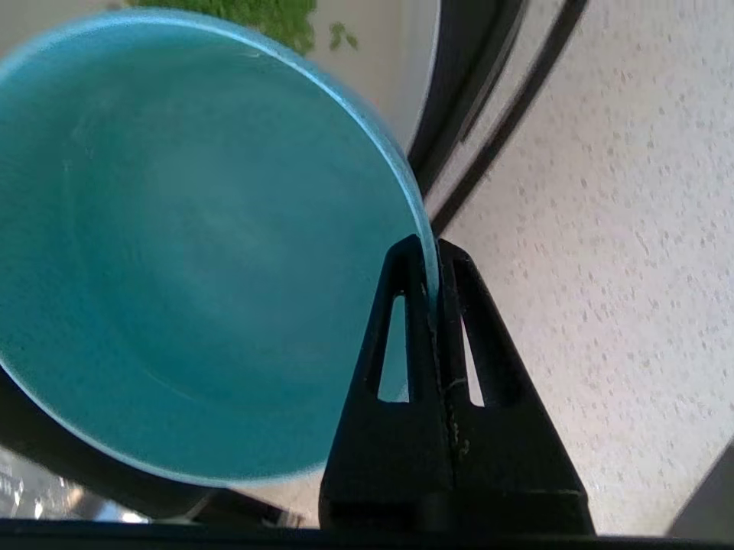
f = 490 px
Query: Now find how far the spot at pixel (586, 307) is from the spot at pixel (504, 227). (Unit: metres) Number only.
Result: 0.082
Query: Say how far the spot at pixel (729, 420) is from the spot at pixel (142, 124). (Unit: metres) Number only.
Result: 0.411
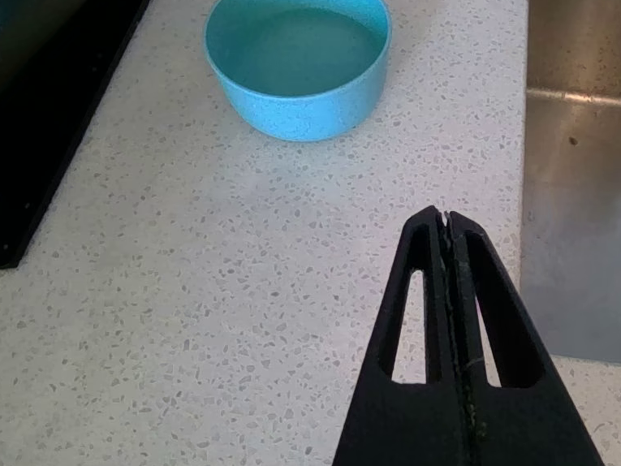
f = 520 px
Query: Now find how far the spot at pixel (616, 85) is from the spot at pixel (67, 291). (Unit: metres) Number only.
Result: 0.488
Query: Say how far the spot at pixel (200, 252) is from the spot at pixel (342, 248). (Unit: metres) Number only.
Result: 0.084
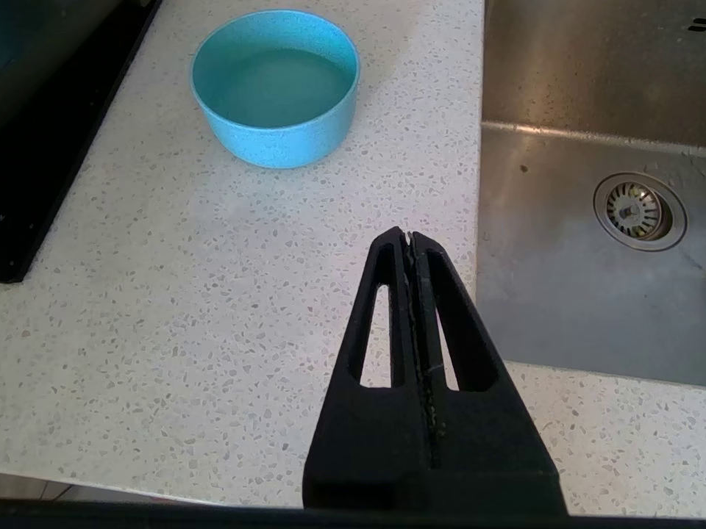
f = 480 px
Query: Now find how far the spot at pixel (323, 100) is from the spot at pixel (591, 272). (Unit: metres) Number only.
Result: 0.282
Query: Say how far the spot at pixel (411, 87) is from the spot at pixel (51, 402). (Unit: metres) Number only.
Result: 0.339
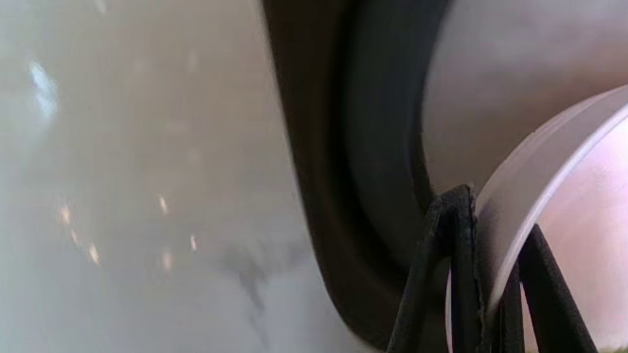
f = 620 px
Query: Now find how far the spot at pixel (283, 283) is from the spot at pixel (307, 327). (Unit: metres) Number only.
Result: 0.035
Query: Say how far the spot at pixel (539, 9) is from the spot at pixel (33, 139). (Unit: metres) Number only.
Result: 0.251
